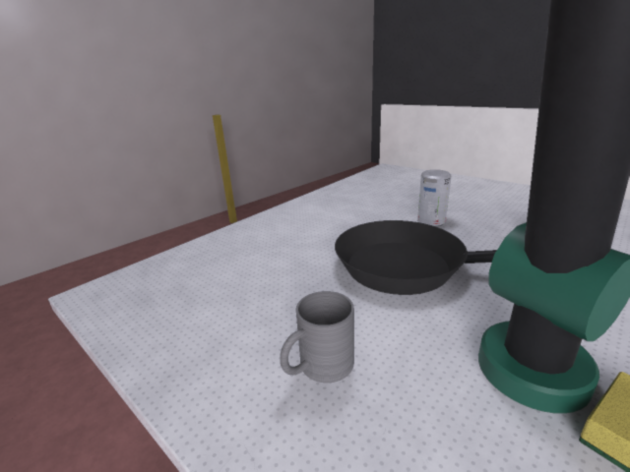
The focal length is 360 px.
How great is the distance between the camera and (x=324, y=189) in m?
1.13

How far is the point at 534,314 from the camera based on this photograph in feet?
1.24

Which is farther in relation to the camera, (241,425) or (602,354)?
(602,354)

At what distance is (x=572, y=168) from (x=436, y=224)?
54.7cm

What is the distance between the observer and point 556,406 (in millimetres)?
379

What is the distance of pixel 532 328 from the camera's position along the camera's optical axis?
384 mm

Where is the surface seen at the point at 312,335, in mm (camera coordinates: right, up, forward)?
(-3, -116, 412)

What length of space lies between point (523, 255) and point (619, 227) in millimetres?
620

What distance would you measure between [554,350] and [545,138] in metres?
0.23

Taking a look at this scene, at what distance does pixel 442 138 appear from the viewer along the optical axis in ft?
3.93

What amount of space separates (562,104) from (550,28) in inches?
2.24

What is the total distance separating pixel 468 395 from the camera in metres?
0.41

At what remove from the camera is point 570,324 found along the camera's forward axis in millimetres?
339

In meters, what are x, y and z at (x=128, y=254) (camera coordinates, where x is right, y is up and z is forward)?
(-1.240, -0.121, 2.360)

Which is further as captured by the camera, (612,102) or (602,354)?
(602,354)

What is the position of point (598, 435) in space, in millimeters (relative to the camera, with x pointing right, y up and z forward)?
(271, -190, 339)

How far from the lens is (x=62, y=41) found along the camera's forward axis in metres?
1.97

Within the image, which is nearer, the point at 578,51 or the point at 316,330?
the point at 578,51

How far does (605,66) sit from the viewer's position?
245mm

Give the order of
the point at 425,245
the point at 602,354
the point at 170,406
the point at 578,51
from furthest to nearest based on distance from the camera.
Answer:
the point at 425,245 > the point at 602,354 > the point at 170,406 > the point at 578,51

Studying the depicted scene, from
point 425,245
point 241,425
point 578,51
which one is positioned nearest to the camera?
point 578,51

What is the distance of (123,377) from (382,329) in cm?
35.7

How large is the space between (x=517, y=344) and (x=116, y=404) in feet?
4.51
